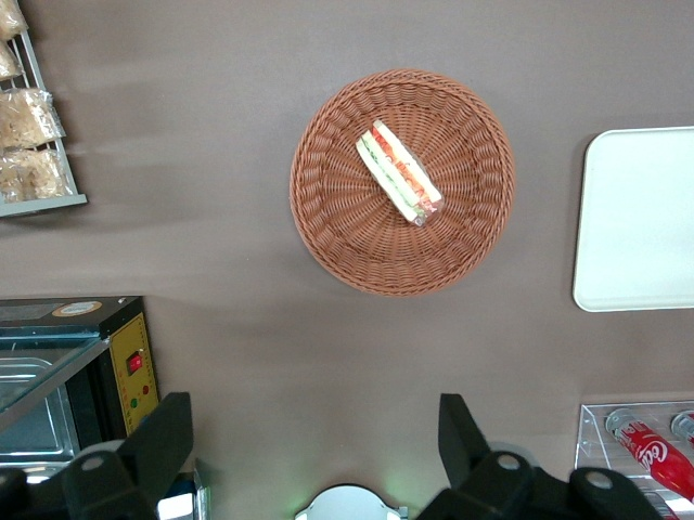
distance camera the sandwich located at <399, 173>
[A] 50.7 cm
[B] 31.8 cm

A

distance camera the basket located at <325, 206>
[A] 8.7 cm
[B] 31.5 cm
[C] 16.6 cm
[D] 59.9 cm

D

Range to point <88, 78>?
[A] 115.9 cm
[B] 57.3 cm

B

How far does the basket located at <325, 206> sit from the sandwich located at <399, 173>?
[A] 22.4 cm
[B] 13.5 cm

B

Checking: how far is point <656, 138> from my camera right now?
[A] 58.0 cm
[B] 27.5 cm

A

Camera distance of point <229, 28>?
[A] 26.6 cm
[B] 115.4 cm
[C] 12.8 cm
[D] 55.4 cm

D

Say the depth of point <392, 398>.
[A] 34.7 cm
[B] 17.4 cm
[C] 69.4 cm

C

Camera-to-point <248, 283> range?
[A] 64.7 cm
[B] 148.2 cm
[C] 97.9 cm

A

